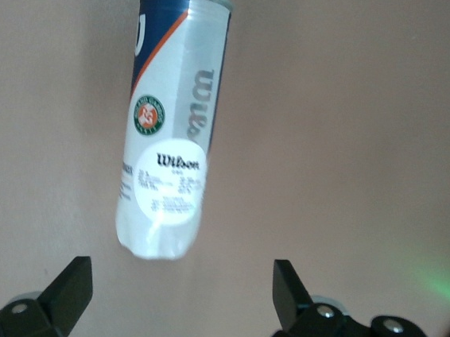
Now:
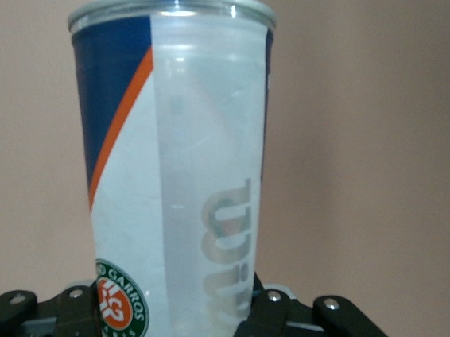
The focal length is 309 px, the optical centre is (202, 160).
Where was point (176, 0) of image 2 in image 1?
moved
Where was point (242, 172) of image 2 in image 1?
moved
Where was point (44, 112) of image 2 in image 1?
out of view
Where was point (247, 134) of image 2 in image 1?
moved
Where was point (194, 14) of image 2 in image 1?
moved
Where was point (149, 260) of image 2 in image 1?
moved
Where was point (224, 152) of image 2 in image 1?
moved
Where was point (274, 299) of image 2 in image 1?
on the gripper
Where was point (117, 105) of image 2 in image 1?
moved
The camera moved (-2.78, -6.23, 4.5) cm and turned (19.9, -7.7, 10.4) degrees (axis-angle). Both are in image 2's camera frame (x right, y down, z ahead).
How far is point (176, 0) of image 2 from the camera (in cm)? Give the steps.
Same point in image 1: it moved, so can't triangulate
Depth by eye ~ 8.3 cm
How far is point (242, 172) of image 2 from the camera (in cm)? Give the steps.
Same point in image 1: it moved, so can't triangulate
Depth by eye ~ 9.9 cm
